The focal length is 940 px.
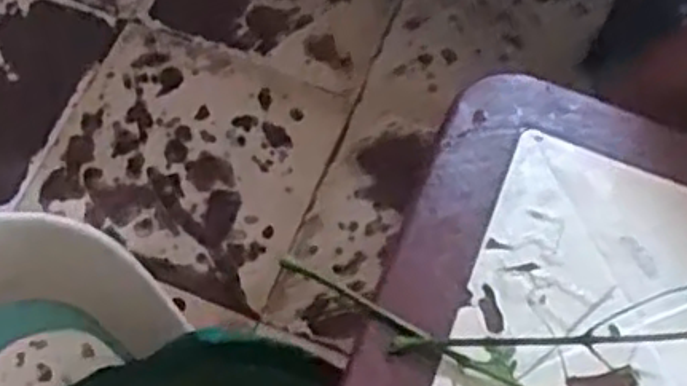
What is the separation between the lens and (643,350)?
0.594m

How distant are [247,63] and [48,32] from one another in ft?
1.106

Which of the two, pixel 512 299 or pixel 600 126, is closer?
pixel 512 299

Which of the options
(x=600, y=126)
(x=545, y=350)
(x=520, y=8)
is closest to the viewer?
(x=545, y=350)

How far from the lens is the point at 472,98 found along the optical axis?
0.672 m

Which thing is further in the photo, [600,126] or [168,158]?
[168,158]

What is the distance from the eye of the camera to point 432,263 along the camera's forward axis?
2.034ft

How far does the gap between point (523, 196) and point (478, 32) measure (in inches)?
39.01

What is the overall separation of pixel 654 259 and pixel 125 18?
3.642 ft

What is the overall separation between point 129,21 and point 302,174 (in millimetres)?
396

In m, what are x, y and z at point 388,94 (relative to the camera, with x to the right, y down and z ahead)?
(0.068, -0.154, 1.495)

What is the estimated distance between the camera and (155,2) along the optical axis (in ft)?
5.116

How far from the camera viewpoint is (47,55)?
152.5 centimetres

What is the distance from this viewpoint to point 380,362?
1.919 ft

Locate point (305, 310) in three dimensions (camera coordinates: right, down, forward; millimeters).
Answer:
(-56, 170, 1358)

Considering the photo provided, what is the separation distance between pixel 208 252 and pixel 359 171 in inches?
10.22

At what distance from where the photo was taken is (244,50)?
1.536 m

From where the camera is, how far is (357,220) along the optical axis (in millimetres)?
1405

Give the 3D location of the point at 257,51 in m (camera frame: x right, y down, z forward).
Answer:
(-0.142, -0.229, 1.532)

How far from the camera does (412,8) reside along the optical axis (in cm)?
159.2

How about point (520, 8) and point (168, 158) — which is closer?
point (168, 158)

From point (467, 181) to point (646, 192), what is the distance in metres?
0.121

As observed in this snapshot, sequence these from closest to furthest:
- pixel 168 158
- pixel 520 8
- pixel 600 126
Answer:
pixel 600 126, pixel 168 158, pixel 520 8
